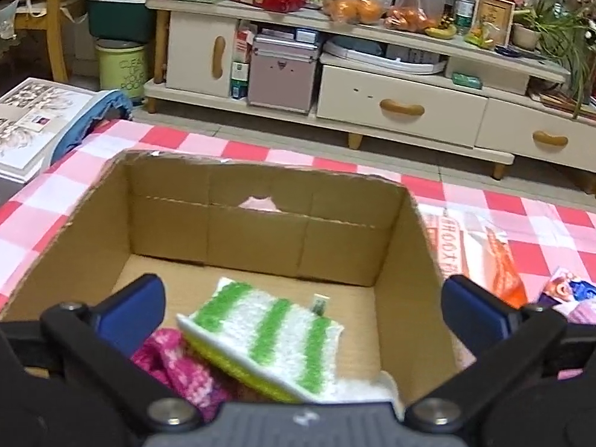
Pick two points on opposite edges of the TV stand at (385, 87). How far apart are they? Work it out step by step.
Actual size ≈ 32.2 cm
Edges: (376, 137), (396, 31)
Size in the image = √((396 - 376)² + (137 - 31)²) = 108 px
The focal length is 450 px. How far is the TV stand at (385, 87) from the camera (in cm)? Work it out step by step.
Depth = focal length · actual size / size in the image = 450 · 32.2 / 108 = 134.2 cm
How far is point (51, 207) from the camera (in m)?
0.363
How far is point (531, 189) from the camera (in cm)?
131.7
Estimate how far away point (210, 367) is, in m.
0.199
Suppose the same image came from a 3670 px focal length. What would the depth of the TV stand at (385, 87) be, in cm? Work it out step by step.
Depth = focal length · actual size / size in the image = 3670 · 32.2 / 108 = 1094.2 cm
